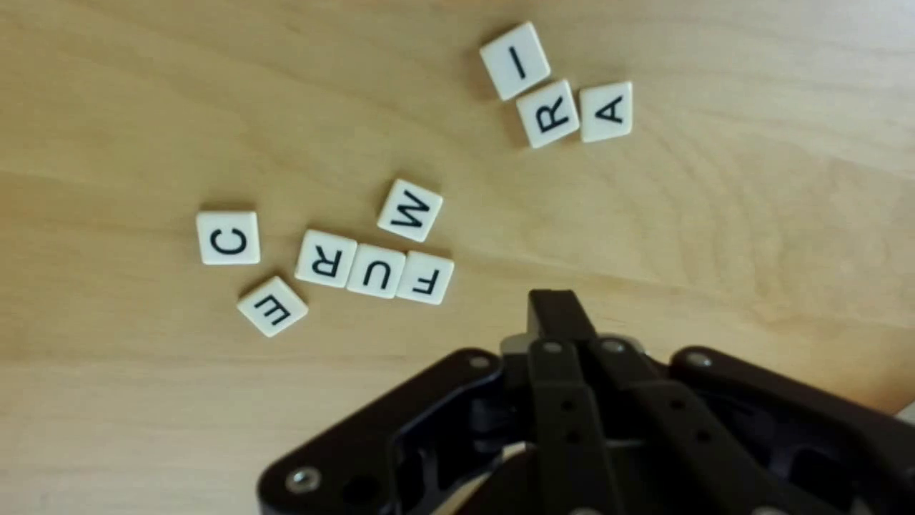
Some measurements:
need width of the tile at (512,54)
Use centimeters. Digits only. 2.0
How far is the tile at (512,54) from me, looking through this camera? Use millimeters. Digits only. 174
